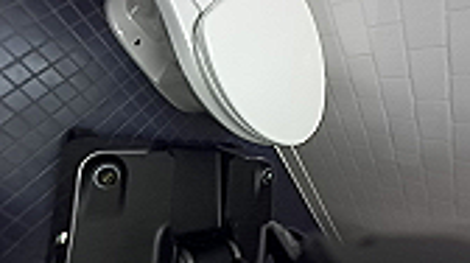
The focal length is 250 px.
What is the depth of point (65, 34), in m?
0.720
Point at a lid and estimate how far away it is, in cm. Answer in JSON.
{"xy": [258, 46], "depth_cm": 54.6}
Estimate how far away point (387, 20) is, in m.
0.597
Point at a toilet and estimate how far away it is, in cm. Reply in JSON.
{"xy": [228, 54], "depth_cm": 49.5}
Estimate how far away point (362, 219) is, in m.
1.382
